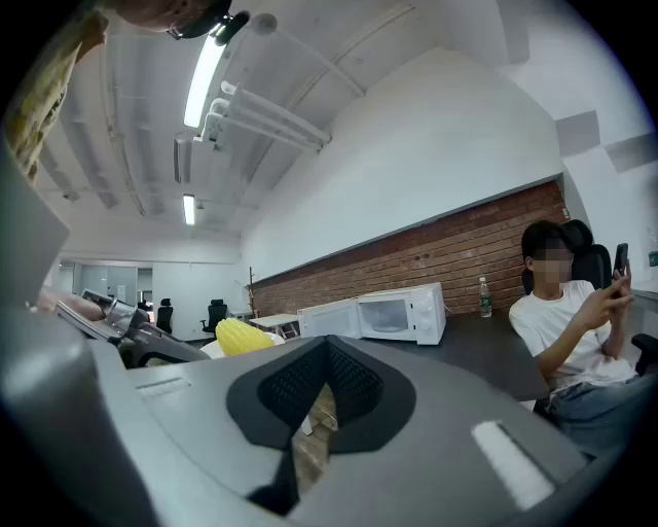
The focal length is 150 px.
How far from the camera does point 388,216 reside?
3.622 feet

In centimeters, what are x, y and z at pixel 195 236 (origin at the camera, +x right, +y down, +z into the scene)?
(-389.6, -72.3, 368.4)

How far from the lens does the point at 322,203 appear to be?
1665 mm

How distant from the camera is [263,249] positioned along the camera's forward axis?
2971mm

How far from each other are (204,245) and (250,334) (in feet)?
16.681

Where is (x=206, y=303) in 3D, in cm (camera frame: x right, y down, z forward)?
(-334.1, 114.4, 348.8)

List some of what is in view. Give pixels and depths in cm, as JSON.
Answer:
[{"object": "microwave", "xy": [380, 315], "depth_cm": 102.8}]

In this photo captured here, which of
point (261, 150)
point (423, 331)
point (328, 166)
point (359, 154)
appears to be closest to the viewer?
point (423, 331)

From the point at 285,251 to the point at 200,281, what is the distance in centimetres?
321.0

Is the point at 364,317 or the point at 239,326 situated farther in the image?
the point at 364,317

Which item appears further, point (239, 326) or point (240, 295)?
point (240, 295)

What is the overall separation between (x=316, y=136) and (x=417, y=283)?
6.219ft

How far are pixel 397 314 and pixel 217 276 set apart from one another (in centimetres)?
466.8

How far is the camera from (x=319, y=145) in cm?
167.1

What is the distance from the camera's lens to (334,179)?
1.522 meters

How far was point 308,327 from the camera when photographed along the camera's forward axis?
26.44 inches

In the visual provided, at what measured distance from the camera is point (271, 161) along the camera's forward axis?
2.150 meters

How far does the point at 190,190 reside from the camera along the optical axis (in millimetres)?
2308
